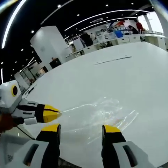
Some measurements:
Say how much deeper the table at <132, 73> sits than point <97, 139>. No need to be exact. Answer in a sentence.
The depth of the table at <132, 73> minus the depth of point <97, 139> comes out to 0.14 meters.
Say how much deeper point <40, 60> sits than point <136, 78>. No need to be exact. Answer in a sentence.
The depth of point <40, 60> minus the depth of point <136, 78> comes out to 2.60 meters.
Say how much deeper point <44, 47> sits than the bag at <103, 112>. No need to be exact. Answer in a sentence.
The depth of point <44, 47> minus the depth of the bag at <103, 112> comes out to 2.16 meters.
